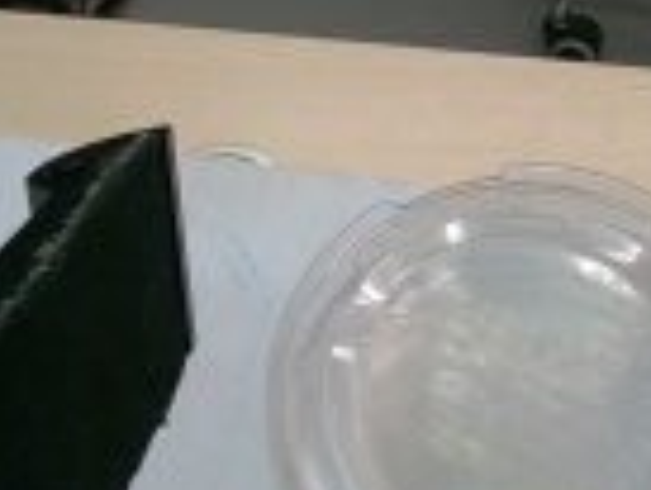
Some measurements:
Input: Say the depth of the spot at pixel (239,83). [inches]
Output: Depth: 15.7 in.
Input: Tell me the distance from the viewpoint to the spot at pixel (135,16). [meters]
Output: 1.320 m or so.
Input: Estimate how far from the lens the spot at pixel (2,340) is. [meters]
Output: About 0.073 m.
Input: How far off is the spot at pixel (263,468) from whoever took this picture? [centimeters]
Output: 29.1 cm.
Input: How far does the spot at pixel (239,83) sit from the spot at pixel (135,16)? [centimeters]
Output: Estimated: 97.0 cm.
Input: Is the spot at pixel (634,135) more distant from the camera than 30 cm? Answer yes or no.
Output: Yes.
